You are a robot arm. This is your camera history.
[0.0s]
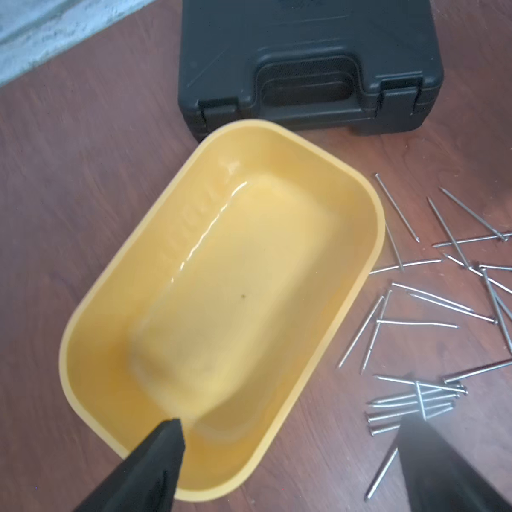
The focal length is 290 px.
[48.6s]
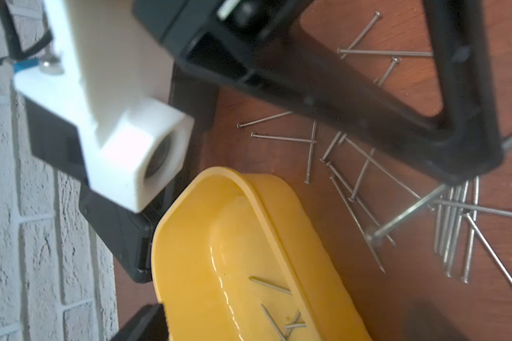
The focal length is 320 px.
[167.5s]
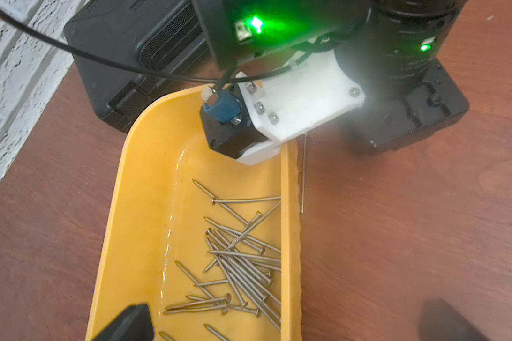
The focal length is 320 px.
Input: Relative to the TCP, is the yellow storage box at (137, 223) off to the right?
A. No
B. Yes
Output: A.
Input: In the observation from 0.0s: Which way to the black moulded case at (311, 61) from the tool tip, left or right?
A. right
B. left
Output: A.
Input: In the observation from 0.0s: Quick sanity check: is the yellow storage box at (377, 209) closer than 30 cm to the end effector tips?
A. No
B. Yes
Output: B.
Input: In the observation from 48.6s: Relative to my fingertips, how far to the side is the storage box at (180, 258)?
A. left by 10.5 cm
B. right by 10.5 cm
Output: A.
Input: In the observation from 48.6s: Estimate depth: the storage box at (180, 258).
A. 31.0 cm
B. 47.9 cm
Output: A.
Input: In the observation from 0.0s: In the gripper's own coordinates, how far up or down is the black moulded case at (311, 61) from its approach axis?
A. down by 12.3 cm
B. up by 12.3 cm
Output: B.
